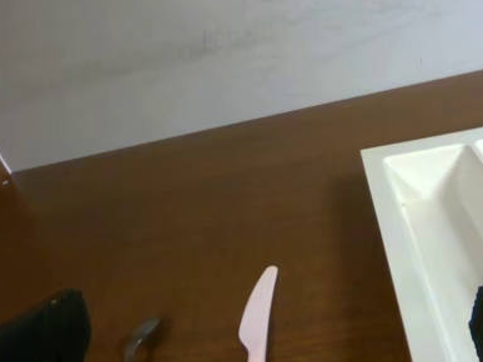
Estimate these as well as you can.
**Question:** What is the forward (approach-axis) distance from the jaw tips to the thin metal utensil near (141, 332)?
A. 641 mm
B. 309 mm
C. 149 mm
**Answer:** C.

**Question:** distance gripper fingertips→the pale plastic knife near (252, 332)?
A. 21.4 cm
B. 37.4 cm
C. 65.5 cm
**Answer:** A.

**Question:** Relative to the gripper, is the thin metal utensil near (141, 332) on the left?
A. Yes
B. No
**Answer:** A.

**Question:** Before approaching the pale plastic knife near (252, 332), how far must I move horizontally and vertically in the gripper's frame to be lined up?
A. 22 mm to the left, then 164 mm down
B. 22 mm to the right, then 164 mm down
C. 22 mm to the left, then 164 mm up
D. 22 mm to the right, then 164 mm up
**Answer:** A.

